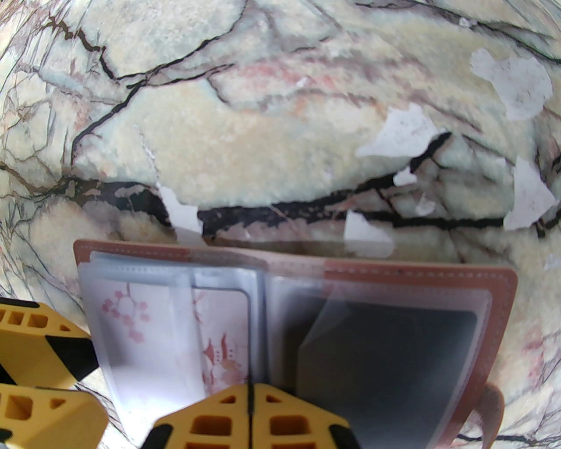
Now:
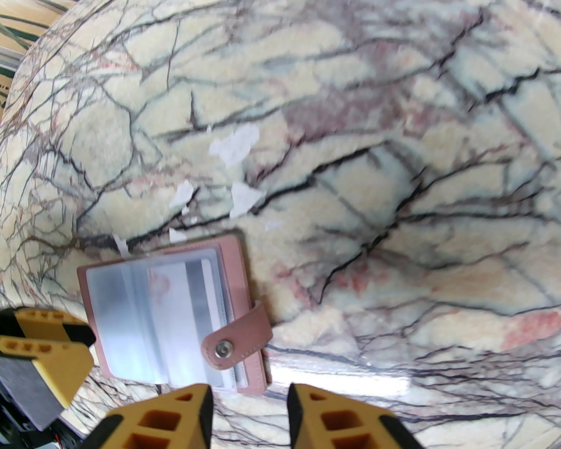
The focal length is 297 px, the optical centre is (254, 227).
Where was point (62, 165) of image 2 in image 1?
[62, 44]
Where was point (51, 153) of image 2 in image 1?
[47, 30]
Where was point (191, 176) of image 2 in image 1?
[430, 102]
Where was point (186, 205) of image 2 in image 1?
[411, 166]
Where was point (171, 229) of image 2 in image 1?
[353, 216]
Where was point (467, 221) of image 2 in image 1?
out of view
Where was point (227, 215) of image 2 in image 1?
[498, 222]
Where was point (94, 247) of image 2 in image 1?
[108, 205]
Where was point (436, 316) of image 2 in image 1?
out of view
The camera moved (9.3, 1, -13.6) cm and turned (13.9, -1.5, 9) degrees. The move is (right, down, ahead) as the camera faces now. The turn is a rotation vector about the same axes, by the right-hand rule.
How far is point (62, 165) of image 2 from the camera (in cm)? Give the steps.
Same point in image 1: (62, 44)
Lens distortion: too large to triangulate
Depth by eye: about 28.5 cm
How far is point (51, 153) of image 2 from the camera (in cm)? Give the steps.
Same point in image 1: (47, 30)
Lens distortion: too large to triangulate
Depth by eye: about 30.1 cm
